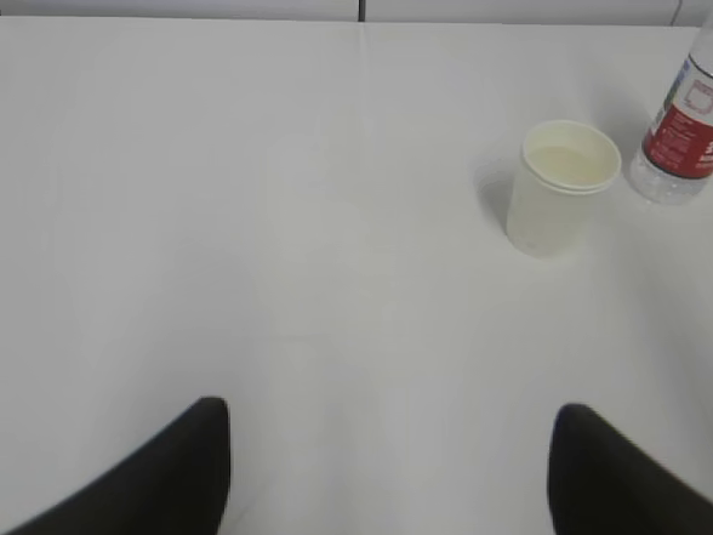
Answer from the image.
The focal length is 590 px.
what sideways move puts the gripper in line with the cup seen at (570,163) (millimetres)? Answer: 123 to the right
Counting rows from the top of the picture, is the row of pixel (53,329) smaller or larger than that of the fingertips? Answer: smaller
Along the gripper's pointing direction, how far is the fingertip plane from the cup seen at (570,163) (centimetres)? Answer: 31.3
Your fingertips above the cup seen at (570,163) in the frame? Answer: no
